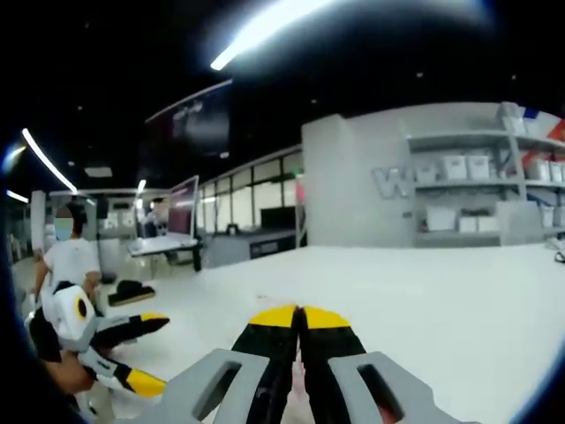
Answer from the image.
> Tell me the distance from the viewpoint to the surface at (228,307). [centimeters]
From where the picture was taken, the surface at (228,307) is about 39.4 centimetres away.
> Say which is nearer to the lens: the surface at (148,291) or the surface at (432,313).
Comparing the surface at (148,291) and the surface at (432,313), the smaller distance from the camera belongs to the surface at (432,313).
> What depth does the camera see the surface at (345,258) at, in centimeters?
From where the picture was taken, the surface at (345,258) is about 89.1 centimetres away.
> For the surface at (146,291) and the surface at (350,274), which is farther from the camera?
Comparing the surface at (146,291) with the surface at (350,274), the object at greater depth is the surface at (350,274).
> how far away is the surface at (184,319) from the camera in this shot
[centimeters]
The depth at the surface at (184,319) is 31.2 centimetres.
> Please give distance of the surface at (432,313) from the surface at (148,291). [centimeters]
Taking depth into account, the surface at (432,313) and the surface at (148,291) are 71.7 centimetres apart.
